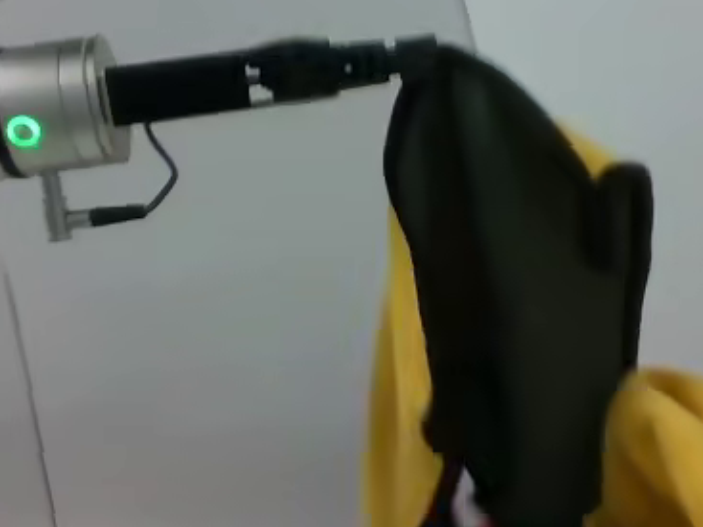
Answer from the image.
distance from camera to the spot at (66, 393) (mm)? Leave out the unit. 765
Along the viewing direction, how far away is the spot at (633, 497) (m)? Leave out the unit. 0.505
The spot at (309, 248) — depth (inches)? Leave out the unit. 33.4
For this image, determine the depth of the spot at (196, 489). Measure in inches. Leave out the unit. 30.9
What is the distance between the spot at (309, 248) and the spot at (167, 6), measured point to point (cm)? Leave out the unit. 20.0
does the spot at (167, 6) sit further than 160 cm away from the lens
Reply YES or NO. NO
